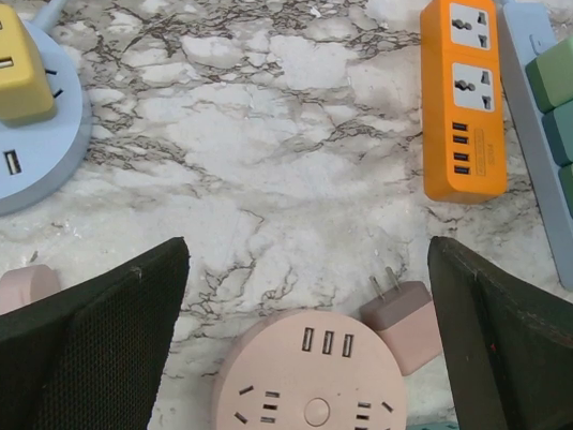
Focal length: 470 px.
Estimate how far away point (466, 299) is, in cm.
11.2
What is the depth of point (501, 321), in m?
0.090
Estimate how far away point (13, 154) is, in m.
0.233
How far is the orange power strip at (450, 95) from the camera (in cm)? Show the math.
True span ≈ 5.7 cm
Endpoints: (422, 97), (501, 93)
Span in pixels = √((501 − 422)² + (97 − 93)²) = 79 px
Distance = focal length × true span / span in pixels = 470 × 5.7 / 79 = 33.9 cm
